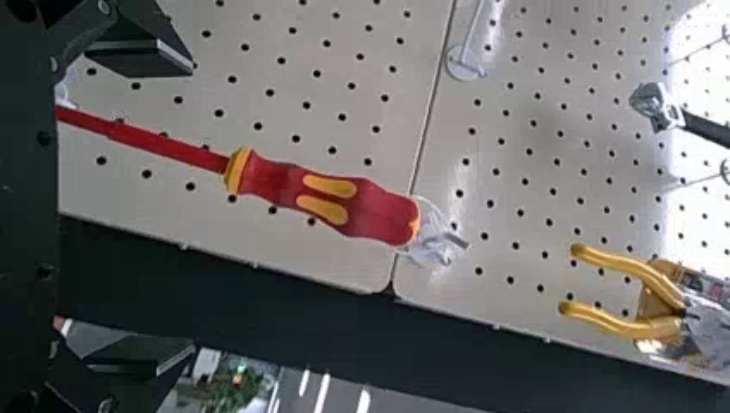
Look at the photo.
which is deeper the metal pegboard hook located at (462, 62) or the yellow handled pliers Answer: The metal pegboard hook
